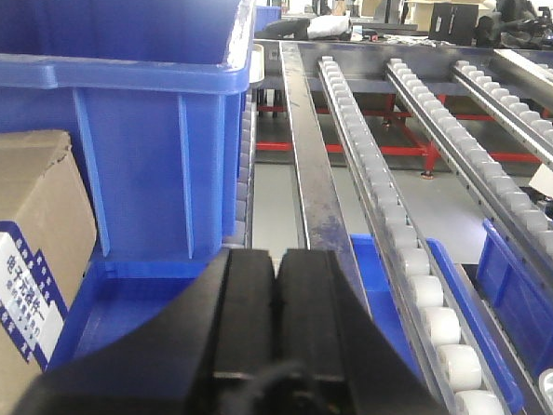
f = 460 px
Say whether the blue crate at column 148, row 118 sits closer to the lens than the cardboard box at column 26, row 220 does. no
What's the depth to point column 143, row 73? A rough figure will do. 275 millimetres
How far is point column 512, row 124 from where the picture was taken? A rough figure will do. 771 millimetres
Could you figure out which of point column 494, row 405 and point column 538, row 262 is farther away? point column 538, row 262
